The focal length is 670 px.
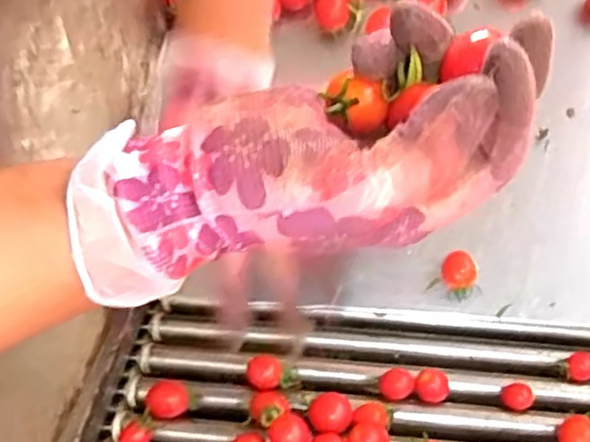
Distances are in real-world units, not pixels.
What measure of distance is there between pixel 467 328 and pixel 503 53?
337 millimetres

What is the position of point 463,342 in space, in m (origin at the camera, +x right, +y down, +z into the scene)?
(0.137, 0.099, 0.521)

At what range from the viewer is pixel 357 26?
58.7 centimetres

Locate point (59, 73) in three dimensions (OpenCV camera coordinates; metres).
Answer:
(-0.138, -0.085, 0.436)

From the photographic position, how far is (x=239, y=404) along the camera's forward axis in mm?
489

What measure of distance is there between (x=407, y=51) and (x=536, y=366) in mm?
335

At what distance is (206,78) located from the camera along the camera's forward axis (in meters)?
0.435

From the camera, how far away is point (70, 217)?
0.792ft

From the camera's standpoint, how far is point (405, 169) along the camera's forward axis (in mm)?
212

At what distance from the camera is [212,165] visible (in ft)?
0.784

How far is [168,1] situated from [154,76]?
0.229 feet

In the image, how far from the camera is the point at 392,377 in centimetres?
48.4

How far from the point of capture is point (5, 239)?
0.803 feet

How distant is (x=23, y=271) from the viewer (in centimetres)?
24.1

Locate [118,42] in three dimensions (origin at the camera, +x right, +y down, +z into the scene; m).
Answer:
(-0.122, -0.123, 0.515)

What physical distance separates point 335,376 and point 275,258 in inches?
5.43
